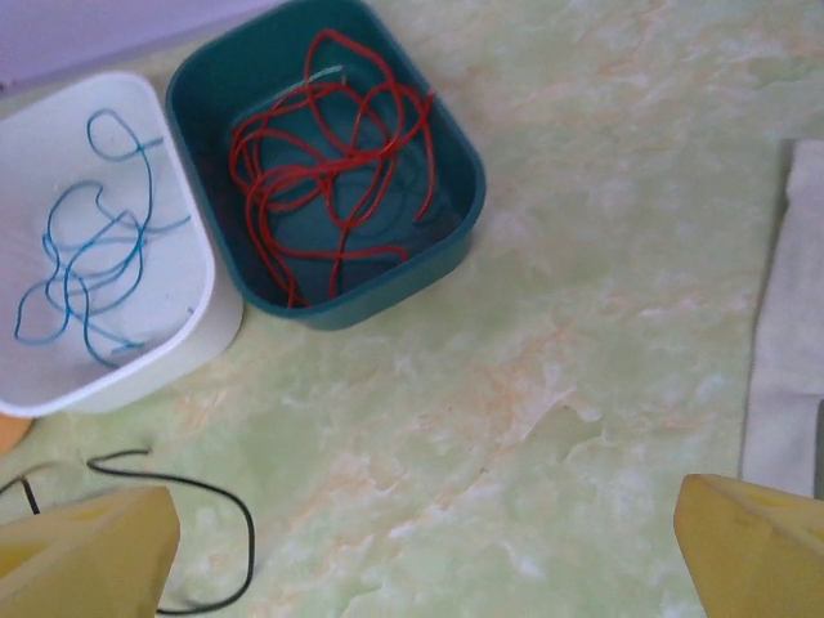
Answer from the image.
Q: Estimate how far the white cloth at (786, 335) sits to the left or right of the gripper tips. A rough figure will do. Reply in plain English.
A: It comes to 22 centimeters to the right.
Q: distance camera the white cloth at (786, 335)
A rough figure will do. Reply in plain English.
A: 29 centimeters.
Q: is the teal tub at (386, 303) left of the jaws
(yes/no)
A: Yes
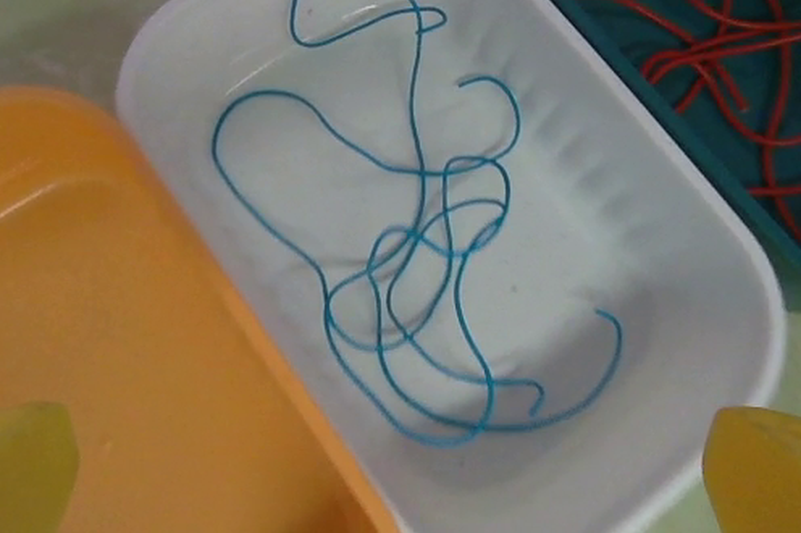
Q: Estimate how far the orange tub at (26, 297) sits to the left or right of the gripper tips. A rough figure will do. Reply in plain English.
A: It comes to 15 centimeters to the left.
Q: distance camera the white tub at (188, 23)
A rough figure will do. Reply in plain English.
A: 24 centimeters.
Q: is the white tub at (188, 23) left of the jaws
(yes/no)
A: Yes
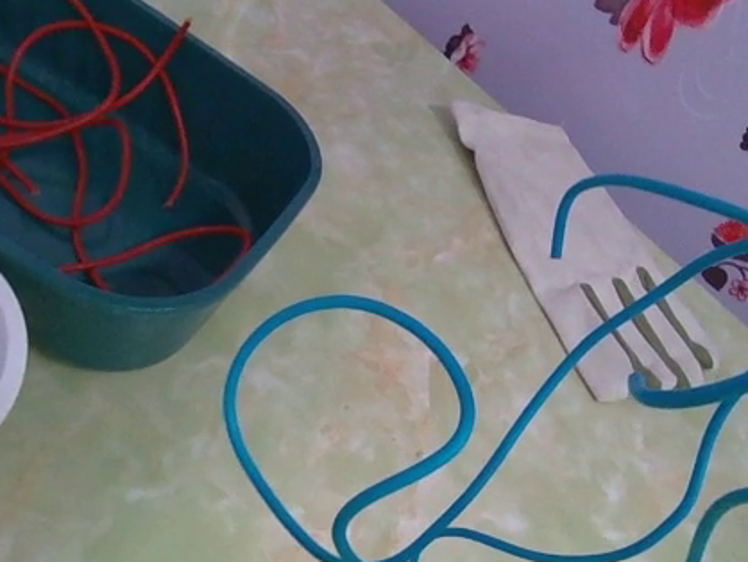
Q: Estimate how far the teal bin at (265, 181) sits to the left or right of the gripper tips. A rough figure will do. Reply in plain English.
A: It comes to 5 centimeters to the left.
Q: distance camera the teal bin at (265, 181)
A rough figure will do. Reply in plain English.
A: 36 centimeters.
